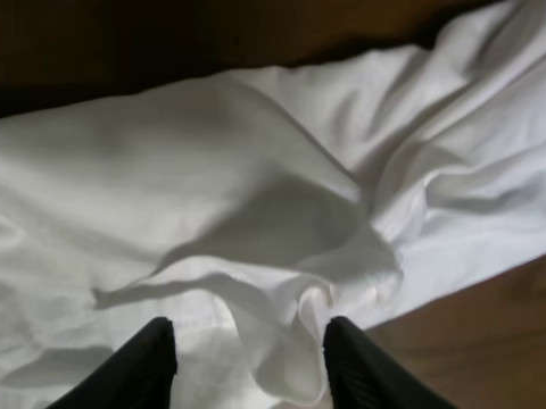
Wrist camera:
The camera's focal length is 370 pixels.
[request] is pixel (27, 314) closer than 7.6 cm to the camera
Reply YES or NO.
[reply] NO
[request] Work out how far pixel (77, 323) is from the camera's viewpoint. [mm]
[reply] 173 mm
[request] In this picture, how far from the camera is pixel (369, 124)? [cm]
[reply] 17.9 cm
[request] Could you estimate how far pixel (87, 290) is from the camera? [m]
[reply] 0.168 m
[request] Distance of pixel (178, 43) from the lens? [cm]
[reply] 17.2 cm
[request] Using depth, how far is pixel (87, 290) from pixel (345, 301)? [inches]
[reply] 4.7 in
